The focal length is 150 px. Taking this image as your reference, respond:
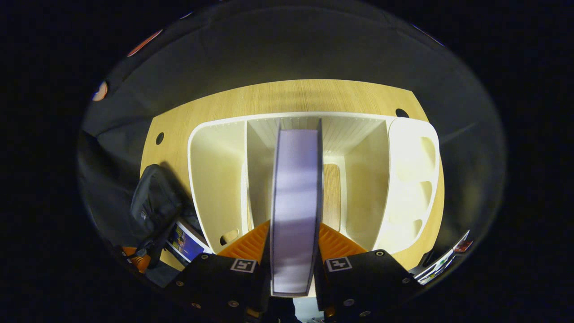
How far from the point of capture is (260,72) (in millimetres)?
287

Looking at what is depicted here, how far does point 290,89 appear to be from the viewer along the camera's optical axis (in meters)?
0.350

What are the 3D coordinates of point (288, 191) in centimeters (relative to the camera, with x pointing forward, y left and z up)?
(11.2, 0.0, -2.3)

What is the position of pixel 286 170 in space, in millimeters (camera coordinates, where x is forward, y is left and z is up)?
(114, 2, -5)

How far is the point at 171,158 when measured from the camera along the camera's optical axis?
0.353 meters

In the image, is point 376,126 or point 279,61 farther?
point 279,61

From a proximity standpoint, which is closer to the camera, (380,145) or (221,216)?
(380,145)

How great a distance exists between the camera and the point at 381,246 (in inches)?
5.44

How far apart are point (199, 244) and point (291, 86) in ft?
1.775

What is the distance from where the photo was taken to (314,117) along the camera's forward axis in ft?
0.454

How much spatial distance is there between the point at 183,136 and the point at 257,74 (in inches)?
12.23

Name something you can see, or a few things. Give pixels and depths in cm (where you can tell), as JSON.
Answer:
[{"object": "book", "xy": [184, 241], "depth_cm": 26.1}, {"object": "schoolbag", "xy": [152, 202]}]

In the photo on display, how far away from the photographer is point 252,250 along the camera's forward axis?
8.6 cm

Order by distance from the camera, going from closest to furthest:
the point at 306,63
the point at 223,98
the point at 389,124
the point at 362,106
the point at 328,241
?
1. the point at 328,241
2. the point at 389,124
3. the point at 306,63
4. the point at 362,106
5. the point at 223,98

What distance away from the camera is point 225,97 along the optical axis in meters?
0.374

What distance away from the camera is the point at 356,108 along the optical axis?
323 millimetres

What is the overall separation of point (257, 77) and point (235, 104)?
10.8 centimetres

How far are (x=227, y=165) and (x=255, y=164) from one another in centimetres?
11.0
